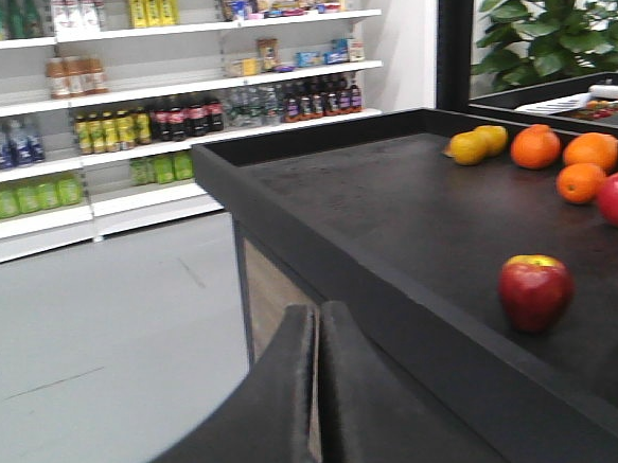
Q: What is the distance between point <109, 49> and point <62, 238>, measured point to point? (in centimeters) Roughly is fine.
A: 103 centimeters
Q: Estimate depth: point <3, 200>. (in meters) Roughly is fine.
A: Approximately 2.63 meters.
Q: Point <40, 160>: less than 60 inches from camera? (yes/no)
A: No
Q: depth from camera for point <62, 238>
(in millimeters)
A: It's roughly 2643 millimeters from the lens.
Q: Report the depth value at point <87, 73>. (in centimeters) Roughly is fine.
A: Estimated at 265 centimeters.
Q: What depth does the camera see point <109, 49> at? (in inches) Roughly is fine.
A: 110 inches.
